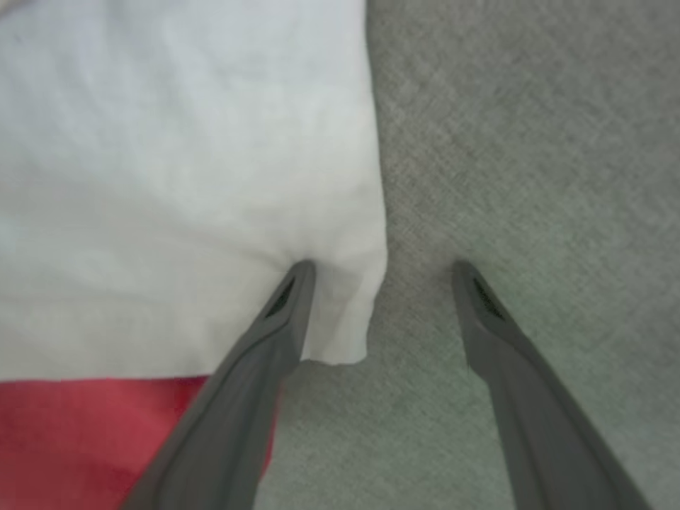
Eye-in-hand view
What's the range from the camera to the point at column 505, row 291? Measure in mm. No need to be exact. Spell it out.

ninety-three millimetres

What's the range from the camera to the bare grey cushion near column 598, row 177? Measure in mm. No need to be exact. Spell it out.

eighty-two millimetres

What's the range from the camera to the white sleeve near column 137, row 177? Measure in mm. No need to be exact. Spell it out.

eighty-eight millimetres

